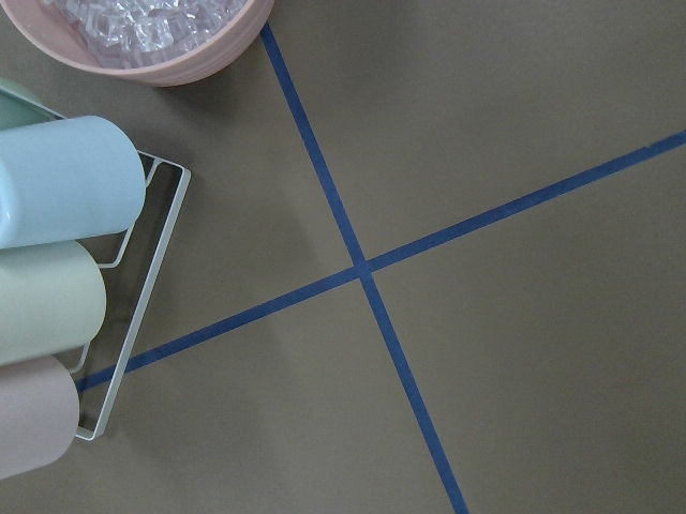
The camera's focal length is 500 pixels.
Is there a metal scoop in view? No.
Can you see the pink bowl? Yes.
